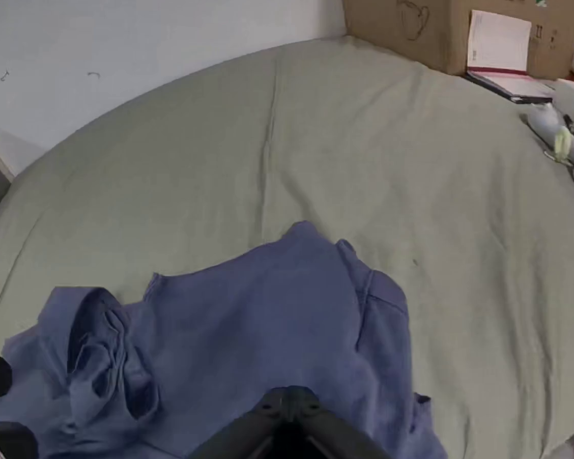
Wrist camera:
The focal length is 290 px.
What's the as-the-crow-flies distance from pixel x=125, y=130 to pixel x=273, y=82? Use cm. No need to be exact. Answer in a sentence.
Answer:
Pixel x=125, y=130 and pixel x=273, y=82 sit about 38 centimeters from each other.
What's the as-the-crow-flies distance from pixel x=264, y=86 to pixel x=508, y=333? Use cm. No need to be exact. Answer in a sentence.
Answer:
Pixel x=264, y=86 and pixel x=508, y=333 sit about 60 centimeters from each other.
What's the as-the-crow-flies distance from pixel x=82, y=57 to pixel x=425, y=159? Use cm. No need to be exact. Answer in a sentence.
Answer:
Pixel x=82, y=57 and pixel x=425, y=159 sit about 113 centimeters from each other.
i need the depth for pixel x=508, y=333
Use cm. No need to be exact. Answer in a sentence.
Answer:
In camera coordinates, pixel x=508, y=333 has a depth of 16 centimeters.
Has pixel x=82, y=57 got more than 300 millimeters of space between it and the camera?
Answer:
Yes
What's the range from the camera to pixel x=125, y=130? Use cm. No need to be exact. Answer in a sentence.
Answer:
The depth of pixel x=125, y=130 is 63 centimeters.
